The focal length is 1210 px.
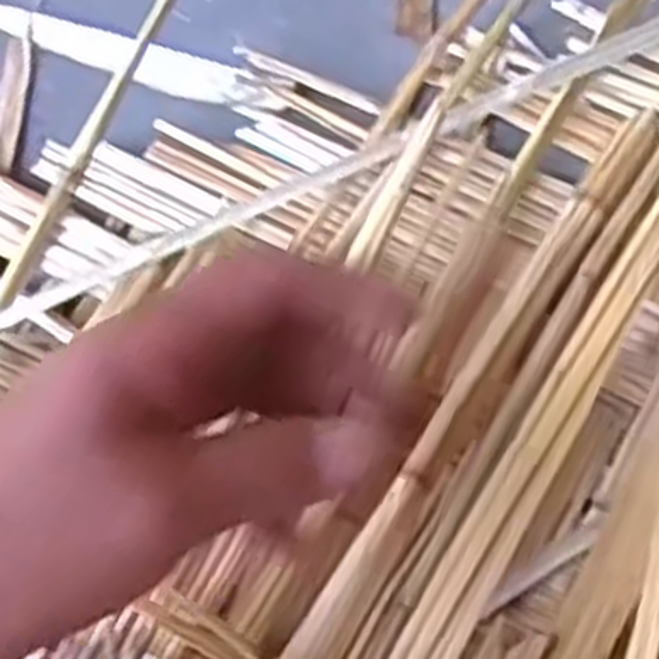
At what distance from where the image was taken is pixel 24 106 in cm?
51.0

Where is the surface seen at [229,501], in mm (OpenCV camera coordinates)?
(-24, 41, 292)

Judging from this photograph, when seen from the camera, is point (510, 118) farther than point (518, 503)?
Yes

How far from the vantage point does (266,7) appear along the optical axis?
51.6cm

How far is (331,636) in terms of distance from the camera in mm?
413

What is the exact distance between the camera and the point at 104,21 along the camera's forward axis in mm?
525

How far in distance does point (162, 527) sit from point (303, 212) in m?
0.198

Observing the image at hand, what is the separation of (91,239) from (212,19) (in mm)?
110

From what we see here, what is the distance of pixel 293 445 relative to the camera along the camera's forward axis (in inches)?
11.94

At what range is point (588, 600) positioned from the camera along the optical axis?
0.407m

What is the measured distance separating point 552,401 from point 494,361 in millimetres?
33

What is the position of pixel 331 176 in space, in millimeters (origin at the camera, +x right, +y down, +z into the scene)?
(1, -58, 455)

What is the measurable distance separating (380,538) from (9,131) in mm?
232

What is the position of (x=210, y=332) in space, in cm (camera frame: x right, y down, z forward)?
(-2.8, 0.1, 29.2)

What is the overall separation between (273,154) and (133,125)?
5.7cm

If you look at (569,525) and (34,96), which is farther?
(34,96)

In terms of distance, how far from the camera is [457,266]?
0.451m

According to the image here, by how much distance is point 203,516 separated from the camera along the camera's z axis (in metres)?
0.288

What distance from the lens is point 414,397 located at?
0.447 meters

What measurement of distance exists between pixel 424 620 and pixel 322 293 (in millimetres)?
142
